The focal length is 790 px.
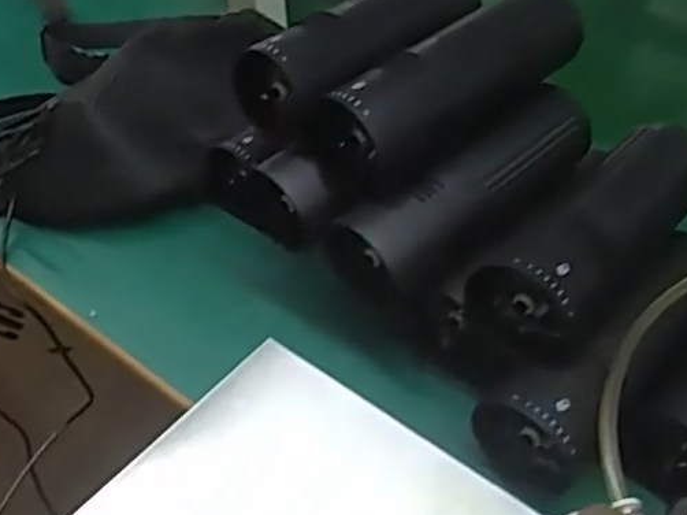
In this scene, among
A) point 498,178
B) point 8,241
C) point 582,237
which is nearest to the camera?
point 582,237

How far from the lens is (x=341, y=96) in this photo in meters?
0.388

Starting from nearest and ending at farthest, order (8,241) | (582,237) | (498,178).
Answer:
(582,237), (498,178), (8,241)

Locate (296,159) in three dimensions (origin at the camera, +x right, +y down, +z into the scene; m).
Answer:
(-0.026, -0.054, 0.430)

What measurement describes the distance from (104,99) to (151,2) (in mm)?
389

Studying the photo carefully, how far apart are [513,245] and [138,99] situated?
0.976 feet

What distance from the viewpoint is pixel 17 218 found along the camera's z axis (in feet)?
1.809

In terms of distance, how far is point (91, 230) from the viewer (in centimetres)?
54.3

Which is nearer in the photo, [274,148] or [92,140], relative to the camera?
[274,148]

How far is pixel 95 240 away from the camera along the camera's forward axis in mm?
540

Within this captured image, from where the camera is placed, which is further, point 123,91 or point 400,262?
point 123,91

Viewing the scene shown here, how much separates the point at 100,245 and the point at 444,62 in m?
0.269

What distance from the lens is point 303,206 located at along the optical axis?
1.416 ft

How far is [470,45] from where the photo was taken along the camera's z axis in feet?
1.412

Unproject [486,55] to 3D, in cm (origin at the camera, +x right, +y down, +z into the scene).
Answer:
(7.7, -11.0, 42.9)

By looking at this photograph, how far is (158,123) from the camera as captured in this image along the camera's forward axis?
55.1cm

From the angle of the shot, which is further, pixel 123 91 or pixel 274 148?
pixel 123 91

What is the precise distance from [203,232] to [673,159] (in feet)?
0.975

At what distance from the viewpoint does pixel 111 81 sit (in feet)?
1.759

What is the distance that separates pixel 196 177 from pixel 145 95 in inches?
2.66

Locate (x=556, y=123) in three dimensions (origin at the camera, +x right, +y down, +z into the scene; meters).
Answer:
(0.117, -0.074, 0.440)

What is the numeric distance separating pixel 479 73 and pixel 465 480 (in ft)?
0.814

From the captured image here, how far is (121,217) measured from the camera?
545 millimetres
